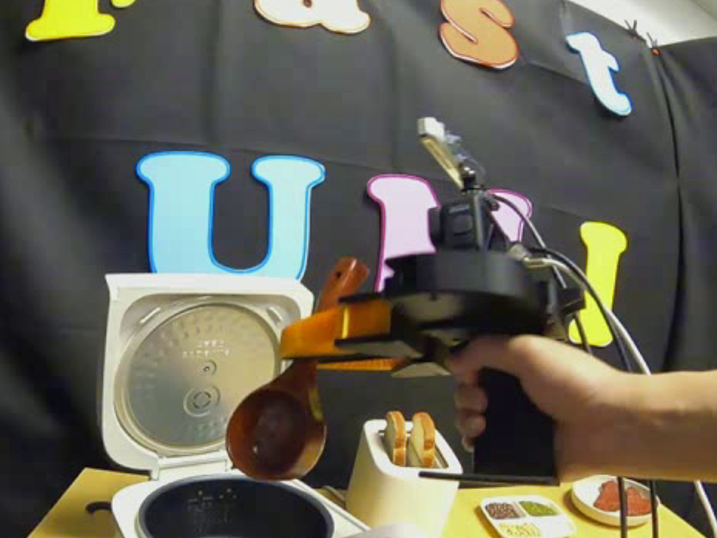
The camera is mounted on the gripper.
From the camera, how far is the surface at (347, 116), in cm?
Around 90.4 cm

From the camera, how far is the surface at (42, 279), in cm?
Around 71.6 cm

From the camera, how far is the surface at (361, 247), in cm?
Around 90.0 cm

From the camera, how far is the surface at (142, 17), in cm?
Around 79.2 cm

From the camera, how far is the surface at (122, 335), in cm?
Around 42.1 cm

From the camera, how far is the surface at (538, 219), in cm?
Around 99.9 cm

